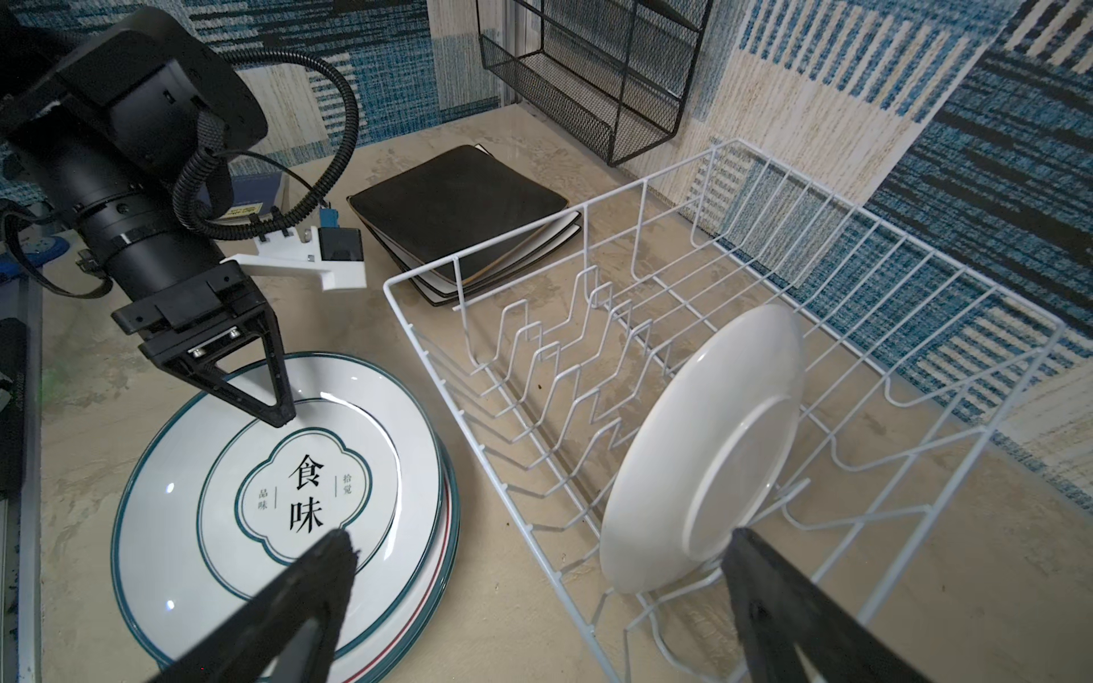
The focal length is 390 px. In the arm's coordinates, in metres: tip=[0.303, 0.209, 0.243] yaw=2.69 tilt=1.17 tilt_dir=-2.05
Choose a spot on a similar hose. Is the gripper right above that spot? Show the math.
Similar hose: at (202, 162)
Going straight down, the gripper lands at: (513, 638)
Error right in the picture ~ -0.190 m
Error up in the picture ~ 0.192 m
Picture right, in the arm's axes = (cos(yaw), sin(yaw)) = (cos(2.69), sin(2.69)) = (-0.900, 0.436)
Picture up, in the arm's axes = (-sin(yaw), cos(yaw)) = (-0.436, -0.900)
Move = error right * picture right + error up * picture up = -0.190 * (-0.900, 0.436) + 0.192 * (-0.436, -0.900) = (0.087, -0.256) m
Goal = tip + move = (0.303, 0.209) + (0.087, -0.256) = (0.390, -0.047) m
Length of the move = sqrt(0.087**2 + (-0.256)**2) = 0.270 m
Lined up (within 0.02 m)? 0.270 >= 0.02, so no
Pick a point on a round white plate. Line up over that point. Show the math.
Round white plate: at (233, 499)
Going straight down, the gripper lands at: (513, 638)
Error right in the picture ~ -0.213 m
Error up in the picture ~ 0.078 m
Picture right, in the arm's axes = (cos(yaw), sin(yaw)) = (cos(2.69), sin(2.69)) = (-0.900, 0.436)
Picture up, in the arm's axes = (-sin(yaw), cos(yaw)) = (-0.436, -0.900)
Move = error right * picture right + error up * picture up = -0.213 * (-0.900, 0.436) + 0.078 * (-0.436, -0.900) = (0.158, -0.163) m
Goal = tip + move = (0.303, 0.209) + (0.158, -0.163) = (0.461, 0.046) m
Length of the move = sqrt(0.158**2 + (-0.163)**2) = 0.227 m
Lined up already (within 0.02 m)? 0.227 >= 0.02, so no
